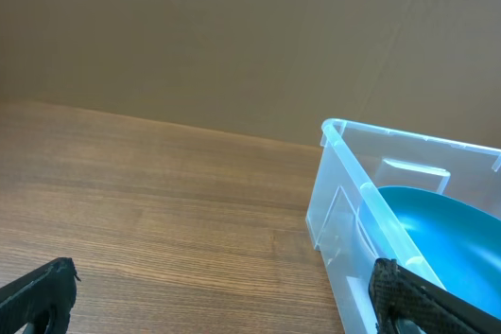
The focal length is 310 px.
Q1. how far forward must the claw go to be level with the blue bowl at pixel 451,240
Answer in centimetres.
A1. 21.8 cm.

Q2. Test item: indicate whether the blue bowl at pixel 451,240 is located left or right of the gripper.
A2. Right.

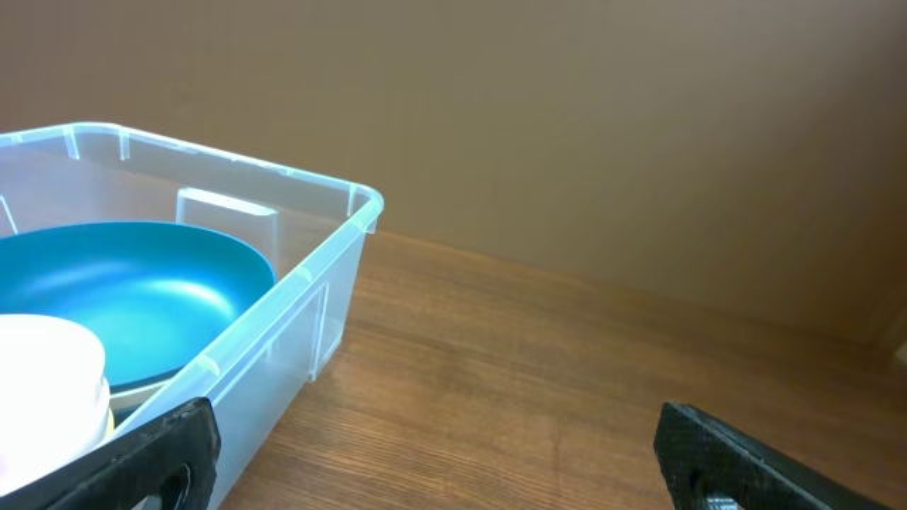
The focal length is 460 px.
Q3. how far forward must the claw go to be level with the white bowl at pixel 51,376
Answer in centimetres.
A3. 5.3 cm.

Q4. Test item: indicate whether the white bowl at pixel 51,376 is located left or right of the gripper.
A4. Left.

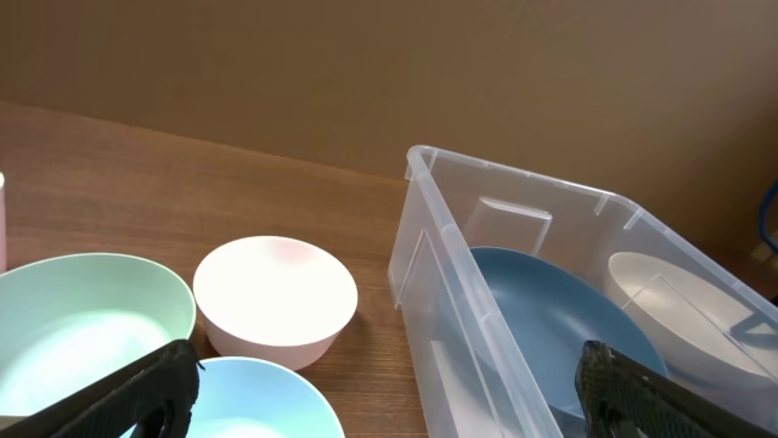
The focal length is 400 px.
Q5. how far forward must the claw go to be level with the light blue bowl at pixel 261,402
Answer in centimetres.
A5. 9.5 cm.

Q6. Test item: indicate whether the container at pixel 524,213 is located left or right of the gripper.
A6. Right.

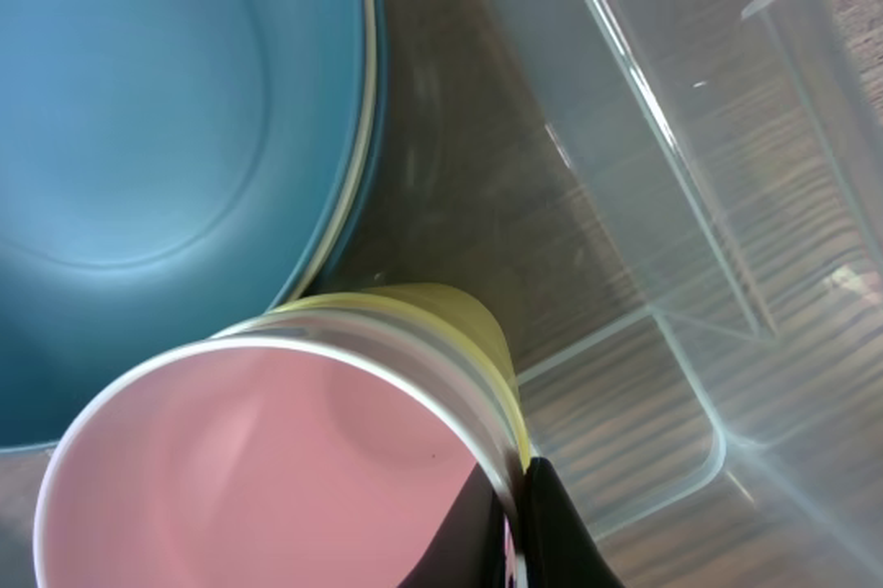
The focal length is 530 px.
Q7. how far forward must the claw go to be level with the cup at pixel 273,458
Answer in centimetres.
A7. 3.0 cm.

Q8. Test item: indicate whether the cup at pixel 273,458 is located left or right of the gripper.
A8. Left.

